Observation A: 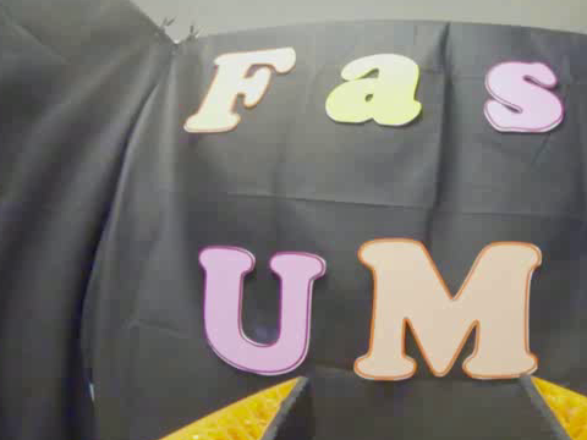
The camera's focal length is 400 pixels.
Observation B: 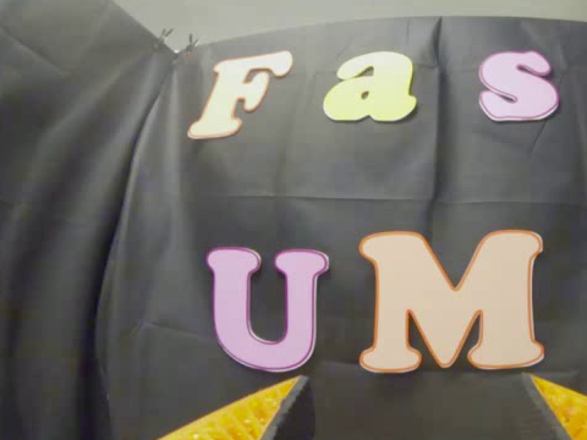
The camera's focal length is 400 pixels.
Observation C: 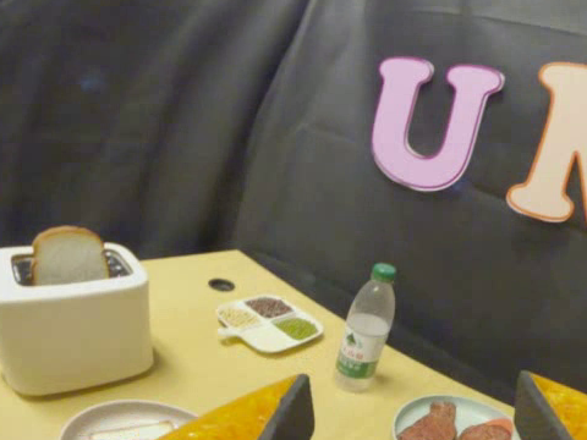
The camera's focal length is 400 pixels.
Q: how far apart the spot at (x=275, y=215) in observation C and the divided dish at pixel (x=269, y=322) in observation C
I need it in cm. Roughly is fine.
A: About 38 centimeters.
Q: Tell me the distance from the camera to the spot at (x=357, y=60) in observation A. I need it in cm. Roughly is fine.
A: About 85 centimeters.
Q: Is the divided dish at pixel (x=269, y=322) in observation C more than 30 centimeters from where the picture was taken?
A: Yes.
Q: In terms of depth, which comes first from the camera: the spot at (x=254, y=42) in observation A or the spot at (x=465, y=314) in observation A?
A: The spot at (x=465, y=314) in observation A.
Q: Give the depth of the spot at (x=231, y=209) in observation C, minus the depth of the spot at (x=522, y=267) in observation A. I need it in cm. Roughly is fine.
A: 50 centimeters.
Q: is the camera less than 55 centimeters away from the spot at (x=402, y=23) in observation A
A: No.
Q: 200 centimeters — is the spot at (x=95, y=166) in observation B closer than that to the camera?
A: Yes.
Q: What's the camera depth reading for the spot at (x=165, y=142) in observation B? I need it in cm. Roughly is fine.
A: About 103 centimeters.
